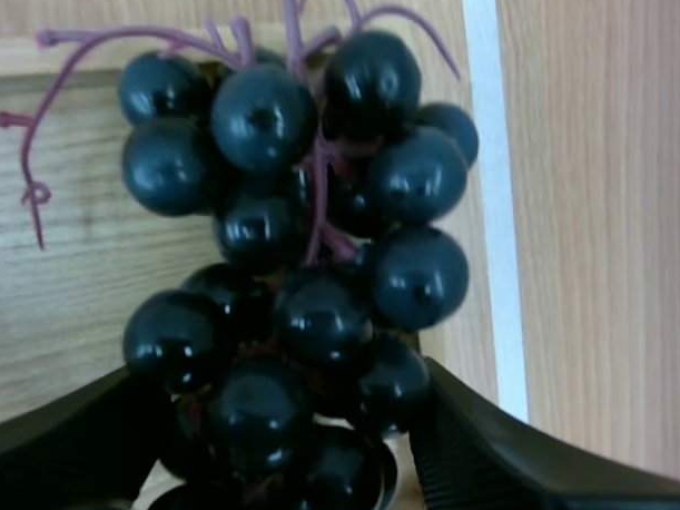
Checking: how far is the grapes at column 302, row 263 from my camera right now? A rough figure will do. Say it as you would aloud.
One hundred one millimetres
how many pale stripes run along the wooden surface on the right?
just one
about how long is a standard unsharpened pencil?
around 19 cm
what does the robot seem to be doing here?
it looks like it's picking up or putting down a bunch of dark grapes.
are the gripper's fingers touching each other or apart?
they're apart, one on each side of the dark fruit.
